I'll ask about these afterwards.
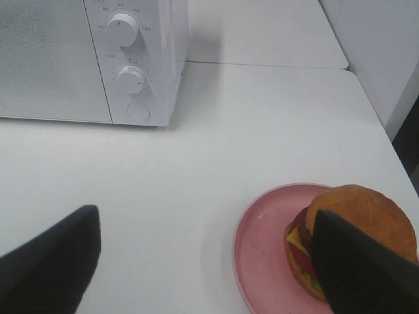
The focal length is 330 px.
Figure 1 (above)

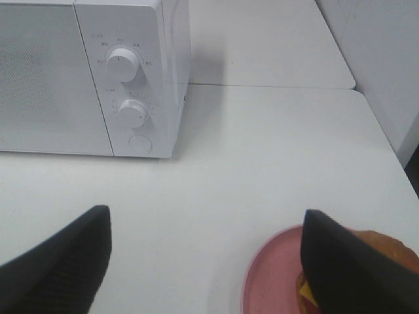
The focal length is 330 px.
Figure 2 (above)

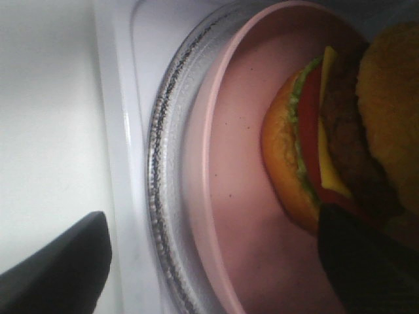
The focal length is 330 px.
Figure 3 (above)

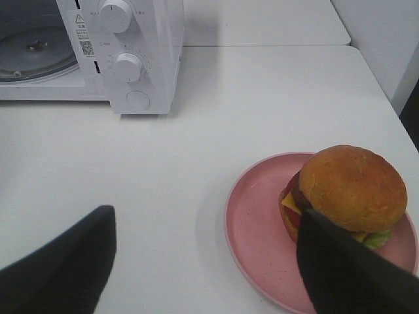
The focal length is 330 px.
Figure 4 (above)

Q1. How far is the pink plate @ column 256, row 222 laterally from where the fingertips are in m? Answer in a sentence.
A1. I'd say 0.059m right.

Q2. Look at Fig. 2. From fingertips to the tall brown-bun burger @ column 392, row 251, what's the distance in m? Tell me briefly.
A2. About 0.260m straight-line.

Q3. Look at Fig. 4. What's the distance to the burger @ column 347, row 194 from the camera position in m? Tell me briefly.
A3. Roughly 0.313m from the viewpoint.

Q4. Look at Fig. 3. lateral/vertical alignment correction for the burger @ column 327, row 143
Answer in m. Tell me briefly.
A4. 0.057m right and 0.017m up.

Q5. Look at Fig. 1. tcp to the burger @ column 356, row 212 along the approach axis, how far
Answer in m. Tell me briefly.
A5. Looks like 0.162m.

